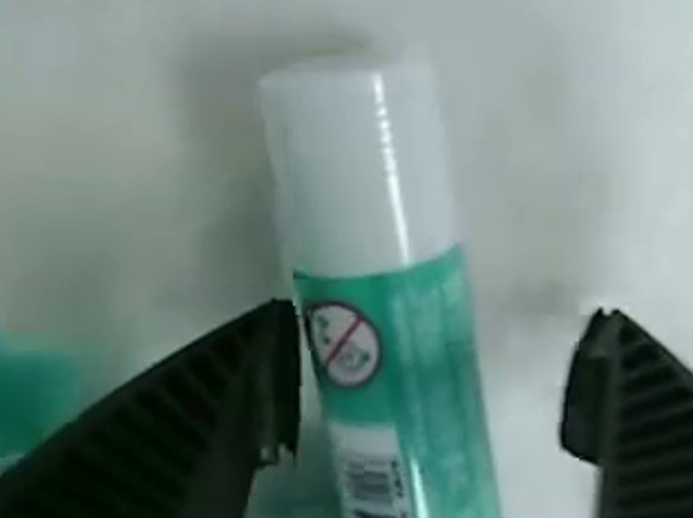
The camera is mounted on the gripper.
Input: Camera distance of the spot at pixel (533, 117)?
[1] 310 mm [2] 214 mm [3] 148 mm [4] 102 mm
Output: 3
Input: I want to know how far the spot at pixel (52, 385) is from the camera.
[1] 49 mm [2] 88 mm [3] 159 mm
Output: 3
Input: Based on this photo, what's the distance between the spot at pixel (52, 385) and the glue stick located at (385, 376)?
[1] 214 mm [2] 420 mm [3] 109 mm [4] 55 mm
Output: 4
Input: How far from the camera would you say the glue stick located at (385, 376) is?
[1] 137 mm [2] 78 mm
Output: 1
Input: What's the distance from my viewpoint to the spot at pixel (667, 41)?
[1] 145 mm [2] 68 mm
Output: 1
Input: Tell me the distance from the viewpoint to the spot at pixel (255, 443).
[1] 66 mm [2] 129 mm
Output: 2
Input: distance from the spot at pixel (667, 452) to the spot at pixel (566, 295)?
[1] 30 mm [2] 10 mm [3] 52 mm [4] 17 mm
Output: 3
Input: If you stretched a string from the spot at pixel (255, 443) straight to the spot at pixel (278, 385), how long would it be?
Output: 12 mm
